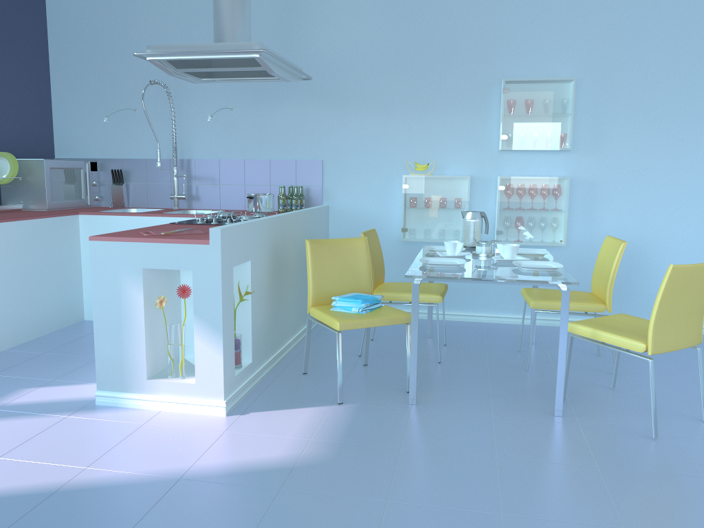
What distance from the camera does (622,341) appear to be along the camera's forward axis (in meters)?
2.51

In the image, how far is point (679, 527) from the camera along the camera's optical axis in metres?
1.81

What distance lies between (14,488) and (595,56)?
12.8ft

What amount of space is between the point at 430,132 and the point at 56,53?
291cm

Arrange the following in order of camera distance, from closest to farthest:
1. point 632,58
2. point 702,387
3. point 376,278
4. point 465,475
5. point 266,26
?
point 465,475 → point 702,387 → point 376,278 → point 632,58 → point 266,26

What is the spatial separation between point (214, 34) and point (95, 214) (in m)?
1.57

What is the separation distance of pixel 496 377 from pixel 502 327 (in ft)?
3.51

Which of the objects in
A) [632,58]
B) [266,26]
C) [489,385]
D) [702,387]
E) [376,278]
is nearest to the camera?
[702,387]

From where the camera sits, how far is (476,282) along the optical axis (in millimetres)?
2701

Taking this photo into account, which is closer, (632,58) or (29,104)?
(632,58)

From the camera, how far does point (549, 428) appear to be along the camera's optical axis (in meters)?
2.51

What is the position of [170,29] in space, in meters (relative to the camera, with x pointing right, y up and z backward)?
(-1.32, 1.71, -4.44)

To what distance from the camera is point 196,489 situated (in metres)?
1.99

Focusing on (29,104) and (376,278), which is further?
(29,104)

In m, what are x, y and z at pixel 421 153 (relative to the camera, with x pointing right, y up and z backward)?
(0.48, 0.77, -4.23)

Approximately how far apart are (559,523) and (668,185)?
2.88 metres

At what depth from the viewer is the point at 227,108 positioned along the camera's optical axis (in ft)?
14.3

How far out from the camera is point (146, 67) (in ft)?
14.8

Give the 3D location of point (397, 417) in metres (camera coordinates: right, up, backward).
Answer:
(0.20, -0.66, -2.60)

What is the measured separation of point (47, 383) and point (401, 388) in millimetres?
1729

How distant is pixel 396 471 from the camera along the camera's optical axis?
2128mm

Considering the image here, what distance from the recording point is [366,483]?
2.04 metres

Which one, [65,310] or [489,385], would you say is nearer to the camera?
[489,385]
